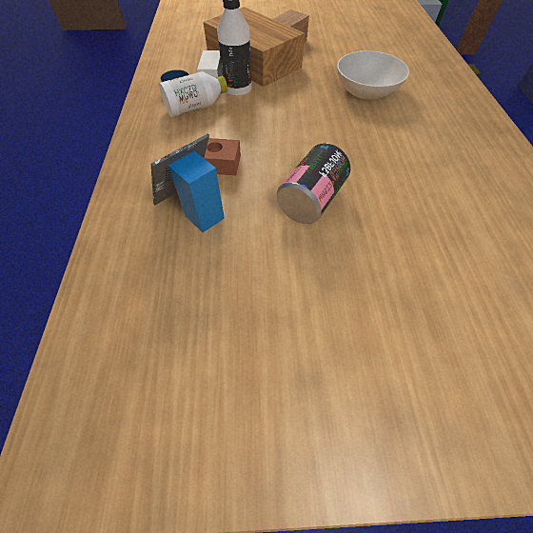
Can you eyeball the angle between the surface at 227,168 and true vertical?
~0 degrees.
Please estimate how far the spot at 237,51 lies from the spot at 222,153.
~24 centimeters.
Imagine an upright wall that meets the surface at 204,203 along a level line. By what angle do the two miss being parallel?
~0 degrees.
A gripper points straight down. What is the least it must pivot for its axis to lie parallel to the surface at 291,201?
~0 degrees.
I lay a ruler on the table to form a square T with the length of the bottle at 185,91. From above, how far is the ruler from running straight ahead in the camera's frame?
~29 degrees.
